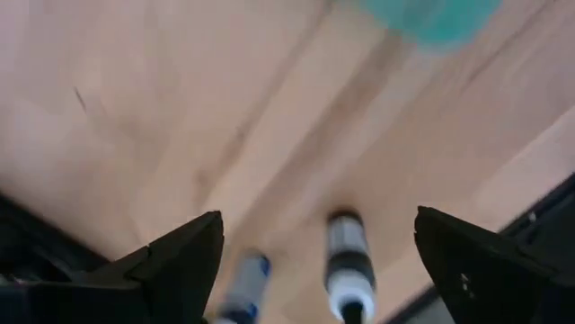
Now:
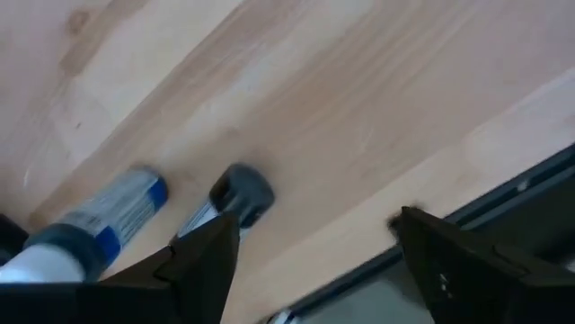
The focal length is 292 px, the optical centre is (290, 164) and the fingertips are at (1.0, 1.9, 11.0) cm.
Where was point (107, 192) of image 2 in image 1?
[240, 277]
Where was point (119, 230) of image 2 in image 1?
[257, 303]
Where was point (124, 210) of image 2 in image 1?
[255, 288]
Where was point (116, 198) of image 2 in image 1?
[246, 281]
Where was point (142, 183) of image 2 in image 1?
[256, 266]
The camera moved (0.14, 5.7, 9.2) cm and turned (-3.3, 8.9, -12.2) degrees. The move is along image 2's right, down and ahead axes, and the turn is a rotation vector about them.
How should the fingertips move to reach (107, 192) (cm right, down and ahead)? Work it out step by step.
Same point in image 1: (240, 277)
Lens distortion: small
Without the rotation = (240, 277) rotated by (3.3, -8.9, 12.2) degrees = (171, 245)
Shift in x = 171 - 107 = 64 px
Pixels from centre = 171 - 290 = -119 px
Depth = (focal length * move right - pixels from centre * move ahead) / shift = (292 * 0.14 - (-119) * 9.2) / 64 = (40.88 - (-1094.8)) / 64 = 1135.68 / 64 = 17.7 cm
Right of the camera = (x - centre x) * depth / focal length = (107 - 290) * 17.7 / 292 = -11.1 cm
Down from the camera = (y - centre y) * depth / focal length = (192 - 164) * 17.7 / 292 = 1.7 cm
From the fingertips = (right, down, depth) - fingertips = (-11.1, 1.7, 17.7) - (1.0, 1.9, 11.0) = (-12.1, -0.2, 6.7) cm
Between the fingers? no
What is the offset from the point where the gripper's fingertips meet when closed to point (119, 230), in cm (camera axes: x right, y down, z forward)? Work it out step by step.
Same point in image 1: (257, 303)
Lens distortion: small
Without the rotation = (257, 303) rotated by (3.3, -8.9, 12.2) degrees = (184, 273)
Shift in x = 184 - 119 = 65 px
Pixels from centre = 184 - 290 = -106 px
Depth = (focal length * move right - pixels from centre * move ahead) / shift = (292 * 0.14 - (-106) * 9.2) / 65 = (40.88 - (-975.2)) / 65 = 1016.08 / 65 = 15.6 cm
Right of the camera = (x - centre x) * depth / focal length = (119 - 290) * 15.6 / 292 = -9.1 cm
Down from the camera = (y - centre y) * depth / focal length = (230 - 164) * 15.6 / 292 = 3.5 cm
From the fingertips = (right, down, depth) - fingertips = (-9.1, 3.5, 15.6) - (1.0, 1.9, 11.0) = (-10.1, 1.6, 4.6) cm
Between the fingers? no
